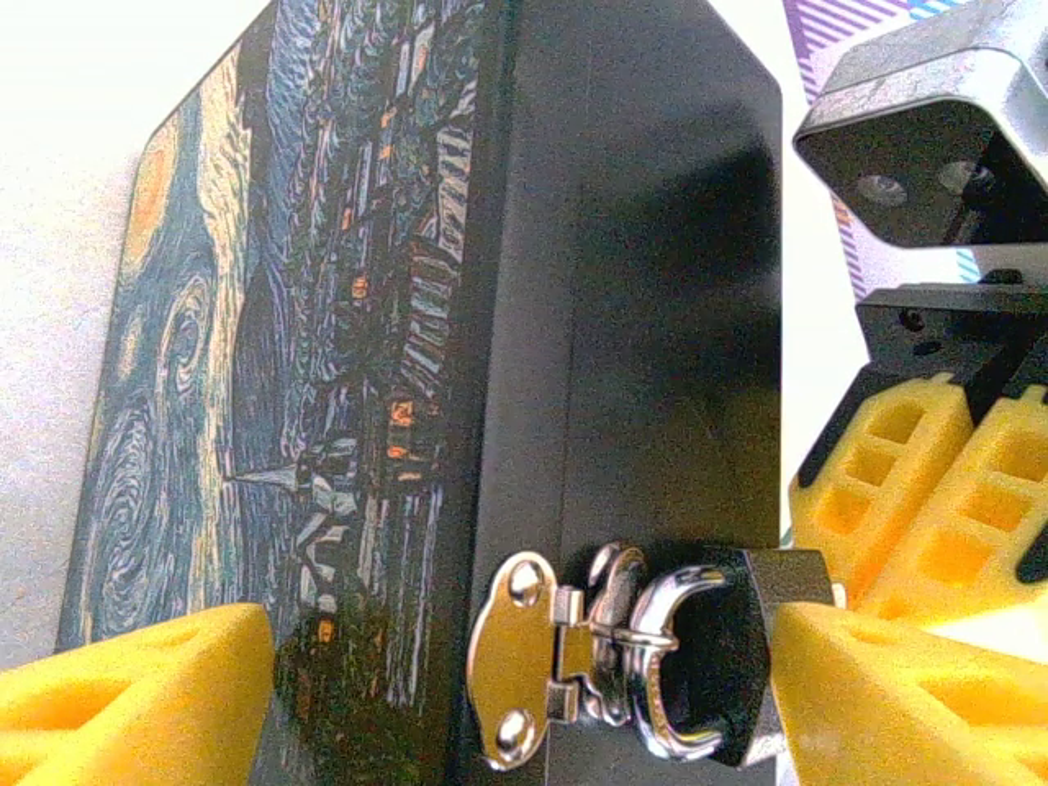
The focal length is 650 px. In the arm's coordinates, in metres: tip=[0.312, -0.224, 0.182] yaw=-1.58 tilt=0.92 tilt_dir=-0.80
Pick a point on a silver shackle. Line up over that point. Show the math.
Silver shackle: at (655, 655)
Going straight down, the gripper lands at: (520, 638)
Gap right in the image ≈ 0.006 m
Gap up in the image ≈ 0.000 m
Image right, in the arm's axes = (cos(yaw), sin(yaw)) = (cos(-1.58), sin(-1.58)) = (-0.009, -1.000)
Image up, in the arm's axes = (-sin(yaw), cos(yaw)) = (1.000, -0.009)
Move = gap right × image right + gap up × image up = 0.006 × (-0.009, -1.000) + 0.000 × (1.000, -0.009) = (0.000, -0.006) m
New position = tip + move = (0.312, -0.224) + (0.000, -0.006) = (0.312, -0.230) m
Length of the move = √(0.000² + (-0.006)²) = 0.006 m
Lined up to begin with (within 0.02 m)? 0.006 < 0.02, so yes
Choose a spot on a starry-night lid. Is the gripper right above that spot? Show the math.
Starry-night lid: at (277, 377)
Going straight down, the gripper lands at: (520, 638)
Gap right in the image ≈ -0.022 m
Gap up in the image ≈ 0.041 m
Image right, in the arm's axes = (cos(yaw), sin(yaw)) = (cos(-1.58), sin(-1.58)) = (-0.009, -1.000)
Image up, in the arm's axes = (-sin(yaw), cos(yaw)) = (1.000, -0.009)
Move = gap right × image right + gap up × image up = -0.022 × (-0.009, -1.000) + 0.041 × (1.000, -0.009) = (0.041, 0.022) m
New position = tip + move = (0.312, -0.224) + (0.041, 0.022) = (0.353, -0.202) m
Length of the move = √(0.041² + 0.022²) = 0.047 m
Lined up (within 0.02 m)? 0.047 ≥ 0.02, so no
